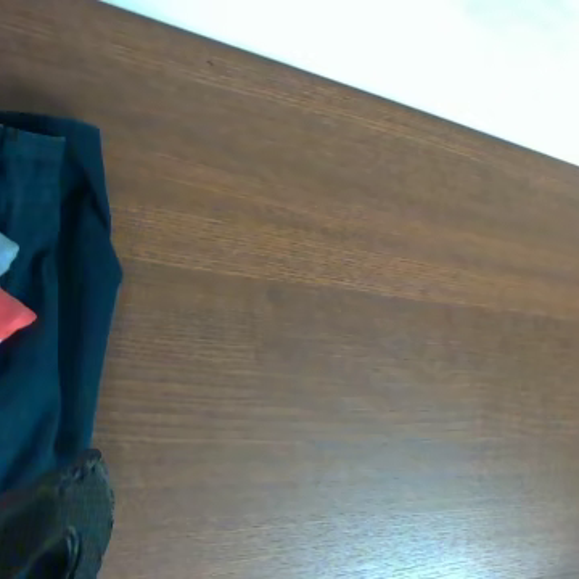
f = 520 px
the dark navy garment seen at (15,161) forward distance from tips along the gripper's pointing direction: 16.4 cm
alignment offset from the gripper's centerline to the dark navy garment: 15.9 cm to the left, then 2.2 cm up
